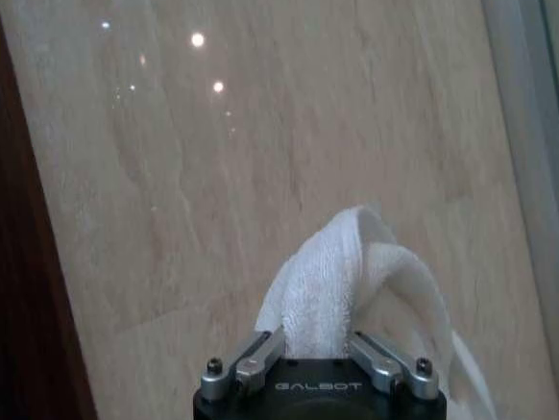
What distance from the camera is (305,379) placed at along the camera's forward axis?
0.445 feet

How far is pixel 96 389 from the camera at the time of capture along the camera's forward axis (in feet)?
1.166

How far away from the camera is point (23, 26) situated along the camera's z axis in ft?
1.171

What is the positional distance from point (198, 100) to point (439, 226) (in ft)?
1.022

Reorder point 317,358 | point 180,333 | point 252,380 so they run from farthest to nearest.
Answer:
point 180,333
point 317,358
point 252,380

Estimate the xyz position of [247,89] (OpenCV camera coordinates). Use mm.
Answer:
(-37, -105, 367)

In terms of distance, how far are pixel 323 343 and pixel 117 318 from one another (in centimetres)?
28.7

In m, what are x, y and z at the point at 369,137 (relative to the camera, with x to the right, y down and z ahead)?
(0.110, -0.066, 0.376)

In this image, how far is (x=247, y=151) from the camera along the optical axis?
0.366 metres

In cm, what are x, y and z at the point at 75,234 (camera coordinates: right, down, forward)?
(-22.7, 2.0, 35.6)

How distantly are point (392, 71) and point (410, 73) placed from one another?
0.023 metres

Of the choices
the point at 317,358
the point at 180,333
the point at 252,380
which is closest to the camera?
the point at 252,380

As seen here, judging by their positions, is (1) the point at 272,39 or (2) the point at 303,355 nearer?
(2) the point at 303,355

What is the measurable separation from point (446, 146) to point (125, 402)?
17.51 inches

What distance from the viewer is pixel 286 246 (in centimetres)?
36.2

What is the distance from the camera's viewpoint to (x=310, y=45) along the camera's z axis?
14.66 inches

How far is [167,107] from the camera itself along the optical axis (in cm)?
36.3

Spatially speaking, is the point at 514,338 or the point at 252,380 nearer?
the point at 252,380

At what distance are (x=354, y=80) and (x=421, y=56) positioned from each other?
3.46 inches

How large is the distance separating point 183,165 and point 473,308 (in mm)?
374

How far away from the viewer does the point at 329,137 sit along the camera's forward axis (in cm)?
37.2

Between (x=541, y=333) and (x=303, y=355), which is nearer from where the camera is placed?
(x=303, y=355)

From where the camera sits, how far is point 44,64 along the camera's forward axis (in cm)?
35.8
